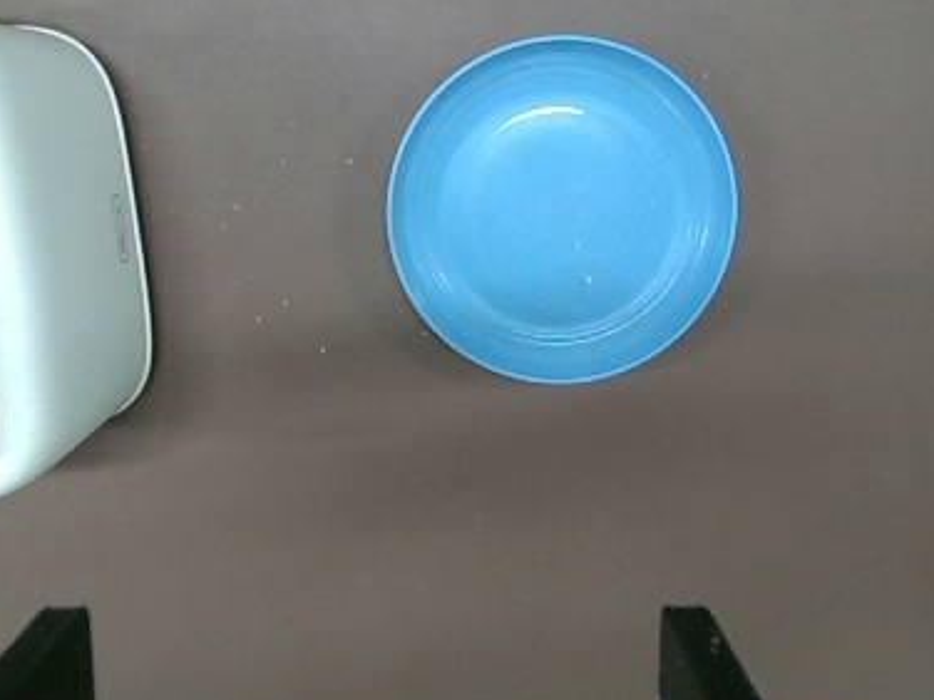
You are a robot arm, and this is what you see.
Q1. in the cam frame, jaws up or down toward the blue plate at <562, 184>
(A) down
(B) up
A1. B

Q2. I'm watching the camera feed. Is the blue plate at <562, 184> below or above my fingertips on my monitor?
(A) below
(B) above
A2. B

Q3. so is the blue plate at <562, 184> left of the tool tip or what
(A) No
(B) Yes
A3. A

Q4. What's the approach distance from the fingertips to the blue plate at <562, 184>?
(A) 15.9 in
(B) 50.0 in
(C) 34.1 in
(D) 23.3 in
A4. A

